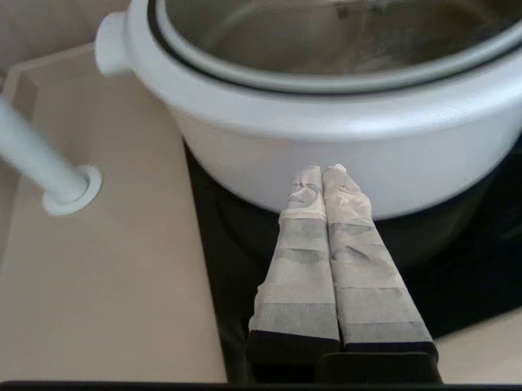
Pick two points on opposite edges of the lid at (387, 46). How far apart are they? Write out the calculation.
True span ≈ 21.1 cm
Endpoints: (171, 46), (514, 46)
Span in the image = 514 - 171 = 343 px
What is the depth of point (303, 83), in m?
0.20
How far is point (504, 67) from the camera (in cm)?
19.1
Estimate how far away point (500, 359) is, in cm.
22.3
